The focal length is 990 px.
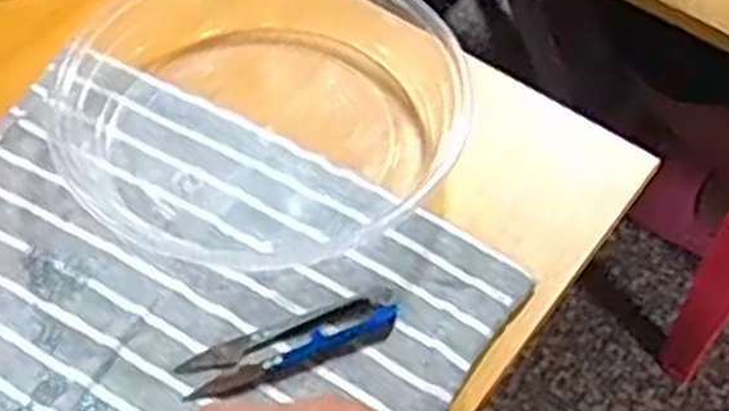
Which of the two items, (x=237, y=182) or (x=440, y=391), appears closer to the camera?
(x=440, y=391)

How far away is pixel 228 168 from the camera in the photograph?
0.512 meters

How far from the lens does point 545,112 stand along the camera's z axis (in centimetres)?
54.4

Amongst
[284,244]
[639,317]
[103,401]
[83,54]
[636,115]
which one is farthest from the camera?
[639,317]

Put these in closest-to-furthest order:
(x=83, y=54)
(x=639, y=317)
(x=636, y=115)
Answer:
(x=83, y=54)
(x=636, y=115)
(x=639, y=317)

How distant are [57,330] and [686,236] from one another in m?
0.806

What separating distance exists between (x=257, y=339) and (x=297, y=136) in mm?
134

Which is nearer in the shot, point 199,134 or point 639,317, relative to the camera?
point 199,134

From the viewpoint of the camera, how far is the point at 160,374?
1.466ft

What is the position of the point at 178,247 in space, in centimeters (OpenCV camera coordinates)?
(-9.0, 2.0, 48.5)

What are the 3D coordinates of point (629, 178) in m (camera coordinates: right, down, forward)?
(0.140, -0.014, 0.527)

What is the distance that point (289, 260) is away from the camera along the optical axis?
48.2 centimetres

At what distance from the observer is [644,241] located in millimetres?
1140

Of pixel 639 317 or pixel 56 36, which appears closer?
pixel 56 36

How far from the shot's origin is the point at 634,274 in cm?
111.7

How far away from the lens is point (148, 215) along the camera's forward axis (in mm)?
497

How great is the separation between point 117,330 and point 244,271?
65mm

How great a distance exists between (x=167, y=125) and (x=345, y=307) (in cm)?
14.5

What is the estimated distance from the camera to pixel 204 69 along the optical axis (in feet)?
1.837

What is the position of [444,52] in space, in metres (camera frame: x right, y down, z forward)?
(0.042, -0.081, 0.523)

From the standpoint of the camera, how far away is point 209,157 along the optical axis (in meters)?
0.515

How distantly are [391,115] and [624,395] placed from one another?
609 millimetres

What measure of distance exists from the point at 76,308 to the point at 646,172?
297 millimetres
